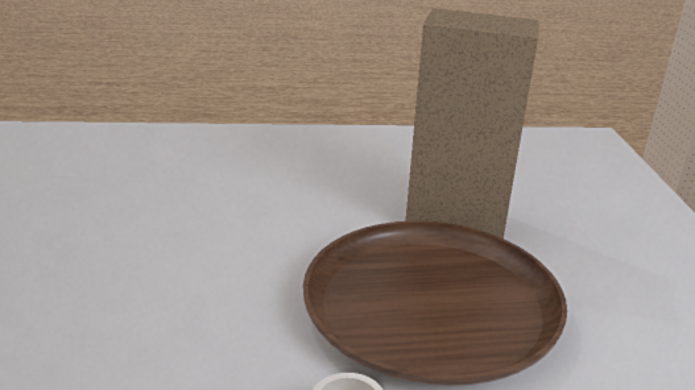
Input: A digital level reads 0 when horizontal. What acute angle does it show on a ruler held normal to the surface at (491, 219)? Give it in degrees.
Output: 0
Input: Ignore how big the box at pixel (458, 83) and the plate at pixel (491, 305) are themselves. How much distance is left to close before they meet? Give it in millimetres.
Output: 9
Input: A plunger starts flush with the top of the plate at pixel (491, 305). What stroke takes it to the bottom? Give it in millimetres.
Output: 12
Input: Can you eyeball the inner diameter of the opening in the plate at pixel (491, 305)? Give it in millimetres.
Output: 154
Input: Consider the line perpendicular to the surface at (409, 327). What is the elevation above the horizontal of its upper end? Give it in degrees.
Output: 90
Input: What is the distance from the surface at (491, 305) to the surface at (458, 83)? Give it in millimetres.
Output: 144
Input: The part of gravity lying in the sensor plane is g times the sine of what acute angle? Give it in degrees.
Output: 61
